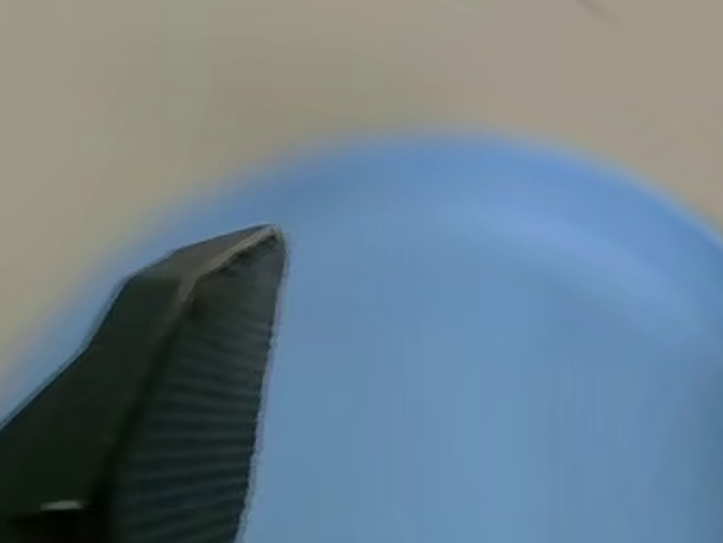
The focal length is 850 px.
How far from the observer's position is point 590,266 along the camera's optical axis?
0.226m

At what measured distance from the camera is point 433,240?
24.0 cm

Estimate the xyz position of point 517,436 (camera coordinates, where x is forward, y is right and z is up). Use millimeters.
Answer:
(205, 38, -39)

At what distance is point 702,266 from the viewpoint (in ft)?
0.707

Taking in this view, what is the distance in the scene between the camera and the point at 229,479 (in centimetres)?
8.5

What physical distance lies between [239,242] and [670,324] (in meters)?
0.150

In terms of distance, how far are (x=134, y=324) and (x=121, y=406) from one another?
0.40 inches

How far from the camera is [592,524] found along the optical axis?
19.1 cm

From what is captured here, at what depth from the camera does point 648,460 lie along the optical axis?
0.196 metres

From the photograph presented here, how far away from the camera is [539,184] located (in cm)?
24.0

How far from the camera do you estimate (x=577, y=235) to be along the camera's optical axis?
0.231m

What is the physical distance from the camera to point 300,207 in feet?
0.807

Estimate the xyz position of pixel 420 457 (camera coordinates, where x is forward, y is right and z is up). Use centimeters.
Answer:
(20.6, 1.4, -4.4)

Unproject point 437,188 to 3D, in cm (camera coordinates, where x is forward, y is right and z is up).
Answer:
(24.6, 2.2, 2.4)
